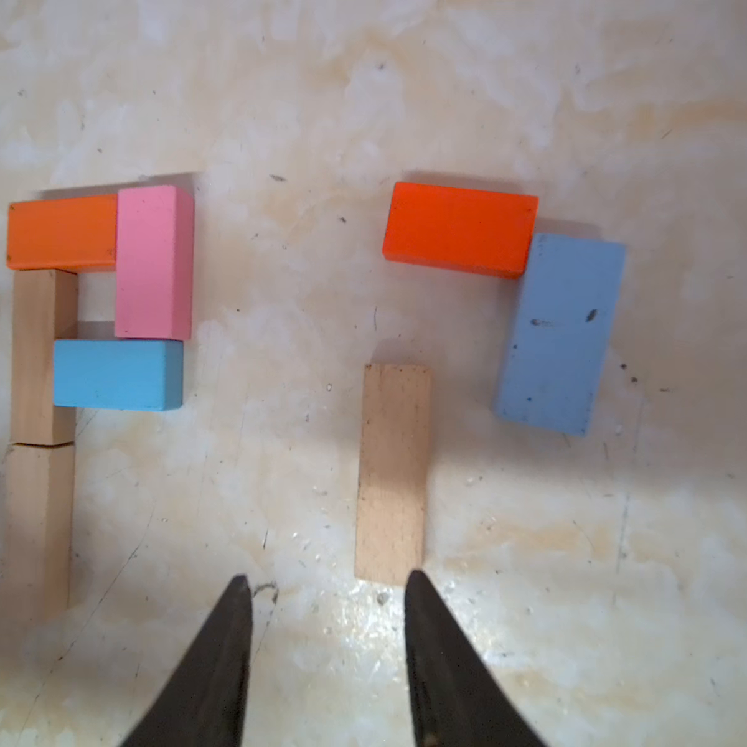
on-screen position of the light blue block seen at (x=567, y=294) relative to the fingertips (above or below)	above
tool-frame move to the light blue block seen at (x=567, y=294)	81 mm to the right / 46 mm up / 73 mm forward
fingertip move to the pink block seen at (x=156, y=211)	70 mm to the left / 64 mm up / 122 mm forward
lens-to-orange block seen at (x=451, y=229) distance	151 mm
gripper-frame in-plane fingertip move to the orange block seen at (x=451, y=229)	46 mm to the right / 62 mm up
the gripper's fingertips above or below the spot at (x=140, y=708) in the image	above
